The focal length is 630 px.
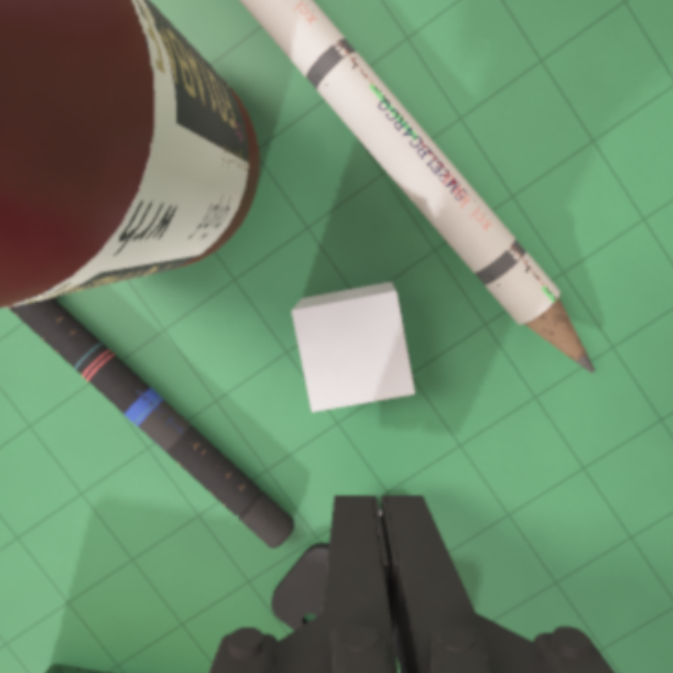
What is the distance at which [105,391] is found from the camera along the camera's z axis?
14.4cm

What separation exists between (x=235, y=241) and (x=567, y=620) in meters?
0.122

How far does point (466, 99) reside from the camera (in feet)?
0.452

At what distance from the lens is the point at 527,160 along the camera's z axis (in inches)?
5.49

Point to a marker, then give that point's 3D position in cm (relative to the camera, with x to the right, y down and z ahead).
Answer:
(373, 112), at (0.8, -4.6, 12.8)

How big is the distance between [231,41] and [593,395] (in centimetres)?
11.5

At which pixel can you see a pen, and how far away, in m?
(156, 419), 0.145 m

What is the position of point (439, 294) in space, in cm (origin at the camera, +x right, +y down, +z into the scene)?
(2.4, -1.0, 14.5)

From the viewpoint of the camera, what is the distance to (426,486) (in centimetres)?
15.4

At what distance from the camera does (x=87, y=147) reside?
0.057m

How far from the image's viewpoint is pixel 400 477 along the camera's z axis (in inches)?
6.04

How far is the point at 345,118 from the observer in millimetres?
132

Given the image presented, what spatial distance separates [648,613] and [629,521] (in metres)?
0.024

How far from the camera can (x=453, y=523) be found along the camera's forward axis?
155 millimetres

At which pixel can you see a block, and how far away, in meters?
[353, 347], 0.127 meters

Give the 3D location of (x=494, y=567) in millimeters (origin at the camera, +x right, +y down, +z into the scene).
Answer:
(38, 56, 156)

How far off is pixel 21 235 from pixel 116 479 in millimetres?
112
